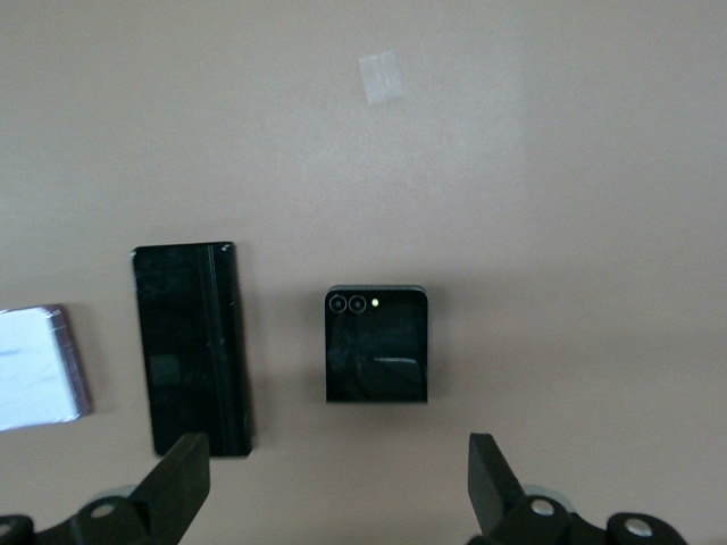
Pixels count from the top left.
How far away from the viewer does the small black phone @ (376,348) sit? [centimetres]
30.1 centimetres from the camera.
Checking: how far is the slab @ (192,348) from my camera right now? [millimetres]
Roughly 311 millimetres.
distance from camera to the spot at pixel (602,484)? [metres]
The depth is 0.327 metres.
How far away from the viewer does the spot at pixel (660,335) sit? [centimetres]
Depth: 30.9 centimetres.
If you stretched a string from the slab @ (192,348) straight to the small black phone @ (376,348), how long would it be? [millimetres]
Roughly 130 millimetres in a straight line.
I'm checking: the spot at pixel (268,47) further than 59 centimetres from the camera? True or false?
False
